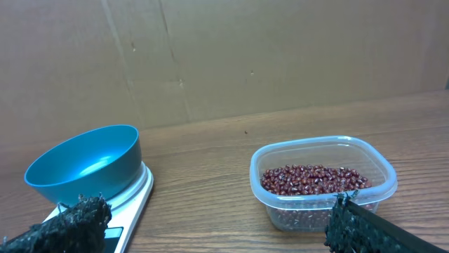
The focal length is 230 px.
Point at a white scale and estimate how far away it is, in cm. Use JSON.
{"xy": [127, 202], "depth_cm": 35.0}
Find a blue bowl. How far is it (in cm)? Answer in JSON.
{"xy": [106, 165], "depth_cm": 30.8}
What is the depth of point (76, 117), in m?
0.671
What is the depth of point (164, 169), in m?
0.458
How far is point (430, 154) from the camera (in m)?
0.361
